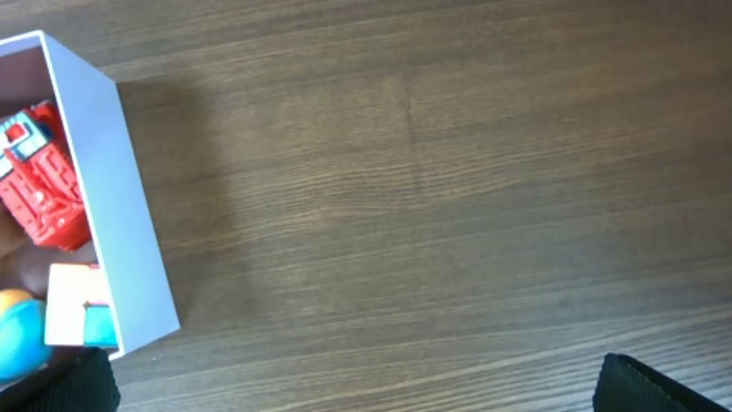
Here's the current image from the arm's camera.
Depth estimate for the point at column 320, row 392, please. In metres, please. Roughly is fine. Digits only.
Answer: 0.35
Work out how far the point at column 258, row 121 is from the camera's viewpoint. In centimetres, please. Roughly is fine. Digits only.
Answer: 37
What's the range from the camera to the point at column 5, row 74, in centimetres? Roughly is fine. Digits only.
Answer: 31
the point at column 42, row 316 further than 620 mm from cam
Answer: Nope
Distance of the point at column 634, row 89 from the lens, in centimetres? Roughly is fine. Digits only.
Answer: 38
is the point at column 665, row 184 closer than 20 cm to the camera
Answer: Nope
